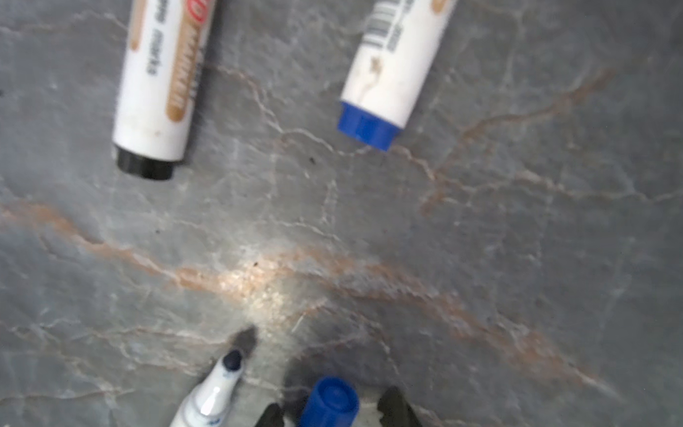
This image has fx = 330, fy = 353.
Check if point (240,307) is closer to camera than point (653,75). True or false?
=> false
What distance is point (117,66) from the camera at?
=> 8.1 cm
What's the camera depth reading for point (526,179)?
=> 7.6 cm
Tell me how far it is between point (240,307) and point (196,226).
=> 2.4 cm
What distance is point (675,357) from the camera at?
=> 8.0 cm
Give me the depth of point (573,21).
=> 6.9 cm
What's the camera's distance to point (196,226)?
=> 8.7 cm
